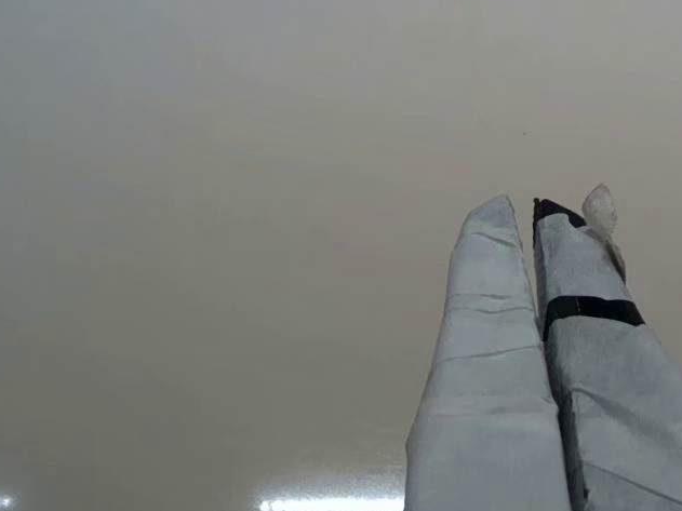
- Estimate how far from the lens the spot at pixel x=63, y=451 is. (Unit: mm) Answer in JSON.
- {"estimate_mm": 242}
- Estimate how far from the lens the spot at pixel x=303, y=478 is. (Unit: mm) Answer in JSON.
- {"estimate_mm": 221}
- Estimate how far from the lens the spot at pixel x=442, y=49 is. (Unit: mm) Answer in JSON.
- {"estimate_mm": 326}
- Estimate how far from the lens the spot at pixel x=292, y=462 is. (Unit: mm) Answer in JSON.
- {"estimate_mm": 225}
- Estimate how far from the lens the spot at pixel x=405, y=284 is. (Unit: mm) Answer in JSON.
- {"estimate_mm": 253}
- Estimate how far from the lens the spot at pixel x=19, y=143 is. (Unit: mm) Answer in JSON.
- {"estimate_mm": 330}
